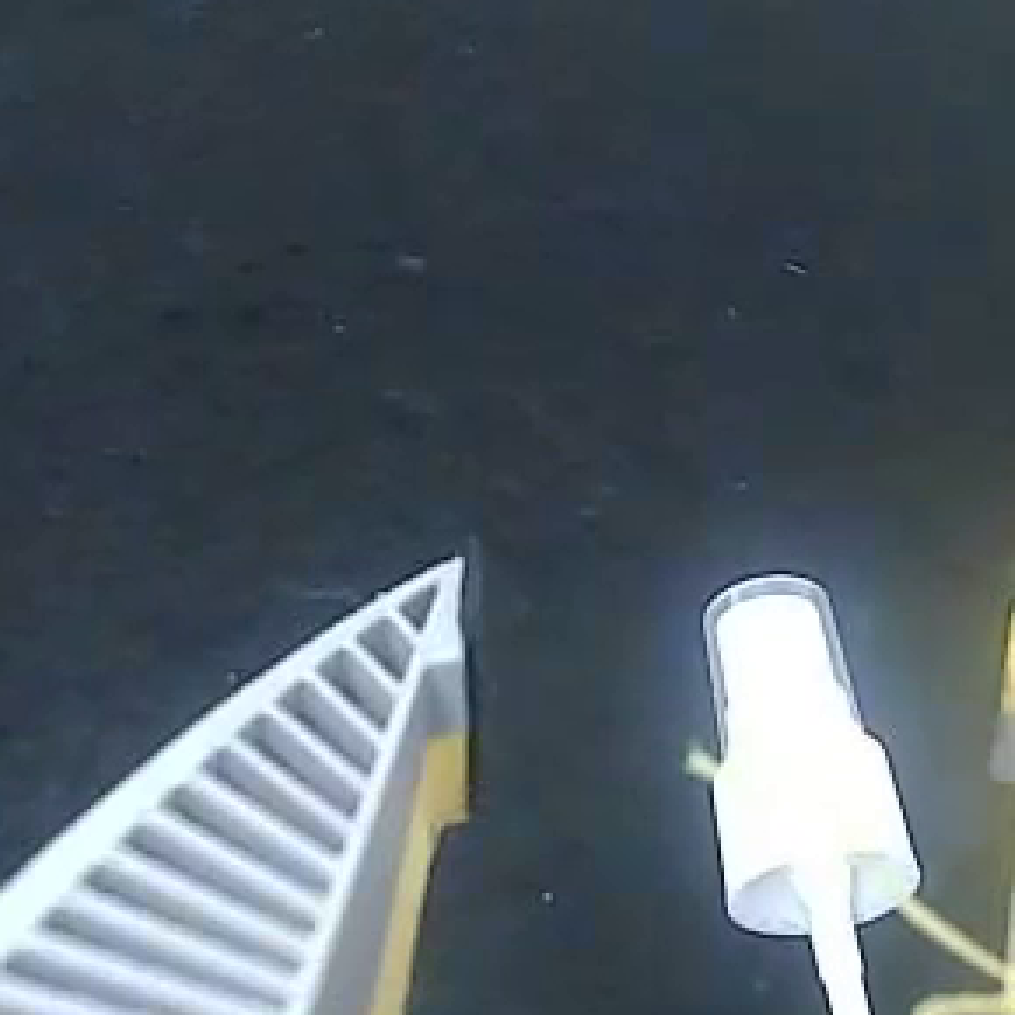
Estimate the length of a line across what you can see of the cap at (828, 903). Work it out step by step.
True span: about 2.1 cm
Endpoints: (744, 926), (917, 880)
Apparent span = sqrt((917 - 744)^2 + (926 - 880)^2) = 179 px
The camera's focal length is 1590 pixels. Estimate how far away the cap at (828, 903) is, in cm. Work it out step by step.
Depth = focal length * true span / apparent span = 1590 * 2.1 / 179 = 18.7 cm
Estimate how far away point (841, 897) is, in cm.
18.6
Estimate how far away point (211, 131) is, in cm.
27.9
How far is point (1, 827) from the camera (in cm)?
19.1
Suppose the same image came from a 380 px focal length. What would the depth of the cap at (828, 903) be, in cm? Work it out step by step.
Depth = focal length * true span / apparent span = 380 * 2.1 / 179 = 4.5 cm
